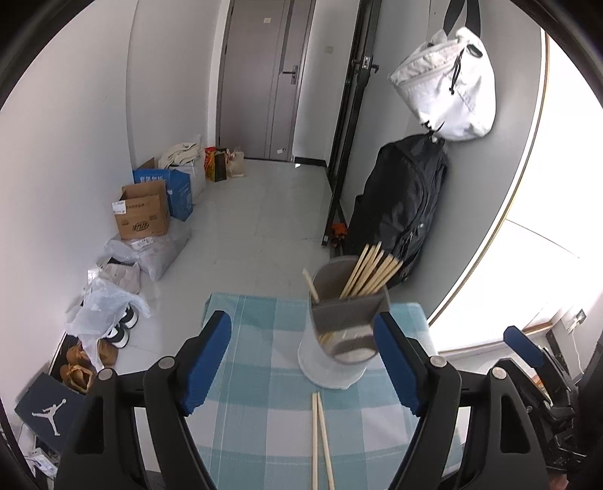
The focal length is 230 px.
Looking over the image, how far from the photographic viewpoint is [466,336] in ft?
2.100

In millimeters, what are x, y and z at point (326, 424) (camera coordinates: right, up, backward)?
(38, -242, -272)

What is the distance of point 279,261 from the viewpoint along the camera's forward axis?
1158mm

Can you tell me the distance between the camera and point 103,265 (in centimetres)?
75.2

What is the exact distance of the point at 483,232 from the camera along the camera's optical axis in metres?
0.358

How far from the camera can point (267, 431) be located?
0.254m

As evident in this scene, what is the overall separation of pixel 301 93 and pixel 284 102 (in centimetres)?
20.2

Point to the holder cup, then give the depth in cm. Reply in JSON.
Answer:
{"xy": [341, 332], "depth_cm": 32.2}

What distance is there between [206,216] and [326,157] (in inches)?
61.32

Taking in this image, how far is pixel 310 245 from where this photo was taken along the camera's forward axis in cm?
128.9

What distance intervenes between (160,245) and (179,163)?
553 millimetres

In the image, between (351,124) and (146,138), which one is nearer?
(351,124)

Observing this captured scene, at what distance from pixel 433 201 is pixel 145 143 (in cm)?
148.5

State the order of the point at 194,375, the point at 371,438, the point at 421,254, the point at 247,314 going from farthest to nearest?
1. the point at 421,254
2. the point at 247,314
3. the point at 371,438
4. the point at 194,375

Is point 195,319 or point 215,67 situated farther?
point 215,67

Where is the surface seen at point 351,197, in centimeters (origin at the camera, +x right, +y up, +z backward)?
(30.9, 35.9, -135.1)

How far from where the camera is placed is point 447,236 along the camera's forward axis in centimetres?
47.8

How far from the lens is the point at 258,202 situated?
158.9cm
